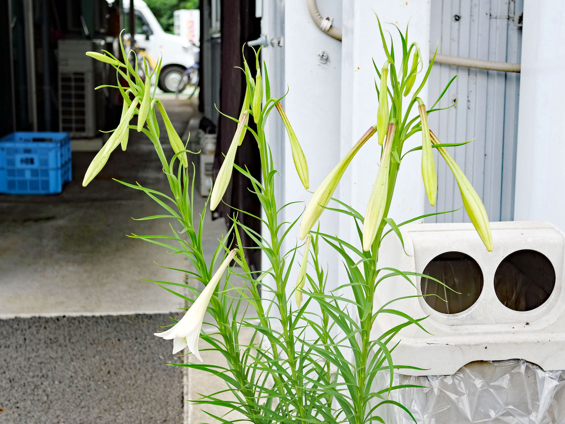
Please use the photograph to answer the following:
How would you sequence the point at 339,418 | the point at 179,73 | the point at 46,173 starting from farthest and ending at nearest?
the point at 179,73 > the point at 46,173 > the point at 339,418

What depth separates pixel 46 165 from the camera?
6074mm

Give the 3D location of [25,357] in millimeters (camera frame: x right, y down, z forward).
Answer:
(-1056, 600, 3098)

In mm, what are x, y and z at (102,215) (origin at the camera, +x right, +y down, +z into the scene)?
(-1320, 27, 5492)

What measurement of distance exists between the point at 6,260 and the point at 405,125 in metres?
3.66

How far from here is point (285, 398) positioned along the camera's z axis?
142 cm

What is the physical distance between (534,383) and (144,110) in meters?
1.10

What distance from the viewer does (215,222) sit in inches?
217

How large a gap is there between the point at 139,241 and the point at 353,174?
2987 mm

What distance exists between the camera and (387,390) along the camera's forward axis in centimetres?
125

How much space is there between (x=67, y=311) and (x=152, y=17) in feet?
44.9

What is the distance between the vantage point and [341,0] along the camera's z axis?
2.40 meters

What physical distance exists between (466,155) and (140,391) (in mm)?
1489

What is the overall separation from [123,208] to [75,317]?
7.58 ft

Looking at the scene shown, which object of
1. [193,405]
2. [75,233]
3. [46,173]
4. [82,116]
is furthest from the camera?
[82,116]

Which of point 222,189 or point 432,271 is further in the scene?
point 432,271

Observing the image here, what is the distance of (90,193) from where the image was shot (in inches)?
248

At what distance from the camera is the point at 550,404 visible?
5.46 feet

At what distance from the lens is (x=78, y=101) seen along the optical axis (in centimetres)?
902

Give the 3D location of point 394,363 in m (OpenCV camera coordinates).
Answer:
(0.25, 0.34, 1.65)

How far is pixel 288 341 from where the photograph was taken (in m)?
1.43

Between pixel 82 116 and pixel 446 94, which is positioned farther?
pixel 82 116

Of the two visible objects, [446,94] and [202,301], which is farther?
[446,94]
